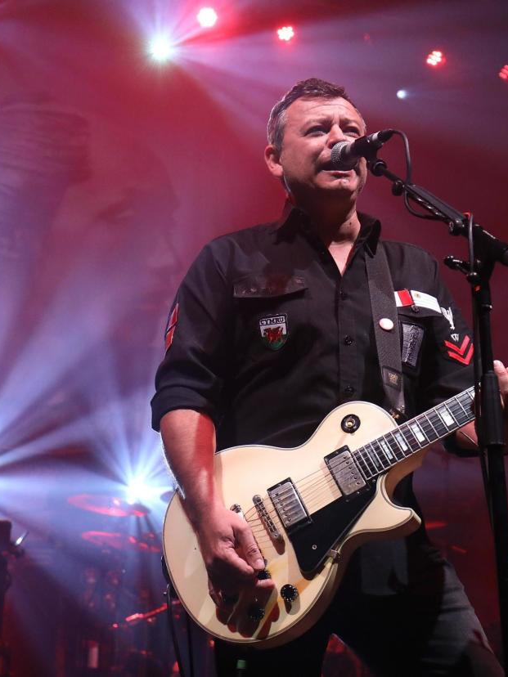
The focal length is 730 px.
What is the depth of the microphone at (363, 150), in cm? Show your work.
Opposite edges: (329, 154), (394, 135)
Physical size across the line of sight ≈ 22.5 cm
Size in the image = √((394 − 329)² + (154 − 135)²) = 68 px
Depth = focal length × physical size / size in the image = 730 × 22.5 / 68 = 241.5 cm
